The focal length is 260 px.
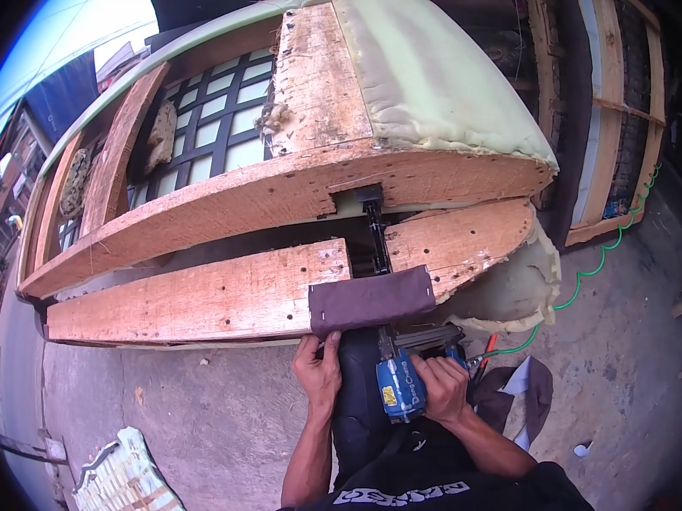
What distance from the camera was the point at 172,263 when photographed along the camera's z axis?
1173mm

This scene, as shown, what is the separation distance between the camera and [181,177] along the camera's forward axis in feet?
1.36

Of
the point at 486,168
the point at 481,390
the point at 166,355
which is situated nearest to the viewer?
the point at 486,168

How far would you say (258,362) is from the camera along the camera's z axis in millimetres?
860

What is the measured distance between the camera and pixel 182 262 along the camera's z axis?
1.16 m

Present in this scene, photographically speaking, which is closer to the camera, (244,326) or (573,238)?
(244,326)

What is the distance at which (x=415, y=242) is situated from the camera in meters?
0.36

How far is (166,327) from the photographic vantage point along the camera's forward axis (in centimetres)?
37.2

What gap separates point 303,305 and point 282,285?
4.3cm

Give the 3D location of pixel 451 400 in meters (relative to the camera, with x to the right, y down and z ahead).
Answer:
(0.160, 0.214, 0.318)

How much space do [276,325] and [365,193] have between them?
216 mm

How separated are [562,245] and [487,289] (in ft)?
2.05

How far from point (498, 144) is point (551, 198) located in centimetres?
96.7

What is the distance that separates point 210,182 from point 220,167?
0.606 feet

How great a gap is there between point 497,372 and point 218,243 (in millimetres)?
1191

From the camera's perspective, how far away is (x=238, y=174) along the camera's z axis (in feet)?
0.81

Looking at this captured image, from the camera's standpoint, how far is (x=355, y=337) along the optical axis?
1.356ft

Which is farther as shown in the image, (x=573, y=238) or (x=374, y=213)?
(x=573, y=238)

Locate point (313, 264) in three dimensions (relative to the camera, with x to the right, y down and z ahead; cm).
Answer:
(-4.0, 1.3, 37.4)

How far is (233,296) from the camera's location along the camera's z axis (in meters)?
0.37

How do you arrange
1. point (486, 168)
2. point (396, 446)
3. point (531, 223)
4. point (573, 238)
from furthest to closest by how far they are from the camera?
point (573, 238)
point (396, 446)
point (531, 223)
point (486, 168)

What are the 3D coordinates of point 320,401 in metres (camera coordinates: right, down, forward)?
(-0.035, 0.227, 0.362)

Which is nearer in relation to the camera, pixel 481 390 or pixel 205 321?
pixel 205 321
